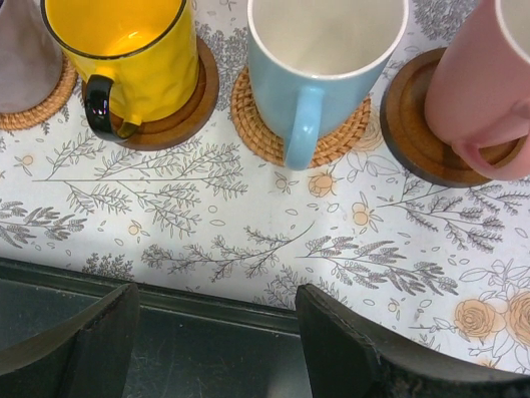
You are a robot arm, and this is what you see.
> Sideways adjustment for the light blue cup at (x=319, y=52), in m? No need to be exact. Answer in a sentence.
Relative to the jaws, the side-to-side position of the light blue cup at (x=319, y=52) is 0.07 metres to the right.
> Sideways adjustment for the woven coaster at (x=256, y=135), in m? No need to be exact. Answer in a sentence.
Relative to the jaws, the side-to-side position of the woven coaster at (x=256, y=135) is 0.03 metres to the right.
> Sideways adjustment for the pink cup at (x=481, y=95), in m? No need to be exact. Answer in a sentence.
Relative to the jaws, the side-to-side position of the pink cup at (x=481, y=95) is 0.15 metres to the right.
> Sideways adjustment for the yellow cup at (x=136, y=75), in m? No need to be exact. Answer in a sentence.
Relative to the jaws, the side-to-side position of the yellow cup at (x=136, y=75) is 0.05 metres to the left.
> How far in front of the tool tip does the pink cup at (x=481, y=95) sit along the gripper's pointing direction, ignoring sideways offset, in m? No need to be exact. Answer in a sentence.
For the fingertips to be even with the pink cup at (x=481, y=95), the arm must advance 0.13 metres.
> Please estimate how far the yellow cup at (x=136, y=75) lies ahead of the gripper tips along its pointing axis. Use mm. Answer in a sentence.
Measured along the approach axis, the fingertips are short of the yellow cup at (x=136, y=75) by 149 millimetres.
